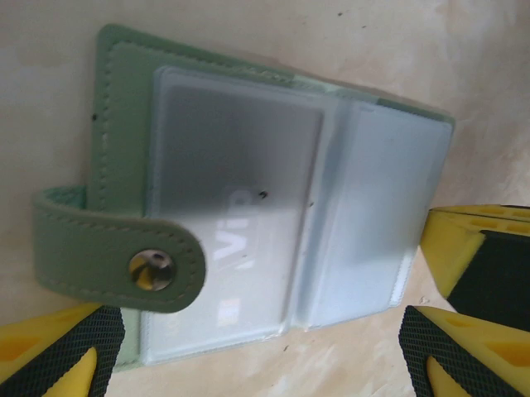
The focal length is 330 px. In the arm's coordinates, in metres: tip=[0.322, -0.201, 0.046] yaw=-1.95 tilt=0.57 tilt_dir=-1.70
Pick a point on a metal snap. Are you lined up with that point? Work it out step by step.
Metal snap: pixel (151, 268)
Going straight down, the gripper lands at: (223, 278)
Gap right in the image ≈ -0.029 m
Gap up in the image ≈ 0.026 m
Image right, in the arm's axes = (cos(yaw), sin(yaw)) = (cos(-1.95), sin(-1.95)) = (-0.370, -0.929)
Image up, in the arm's axes = (-sin(yaw), cos(yaw)) = (0.929, -0.370)
Move = gap right · image right + gap up · image up = -0.029 · (-0.370, -0.929) + 0.026 · (0.929, -0.370) = (0.035, 0.017) m
Goal = tip + move = (0.322, -0.201) + (0.035, 0.017) = (0.357, -0.184) m
Length of the move = √(0.035² + 0.017²) = 0.039 m
Lined up (within 0.02 m)? 0.039 ≥ 0.02, so no
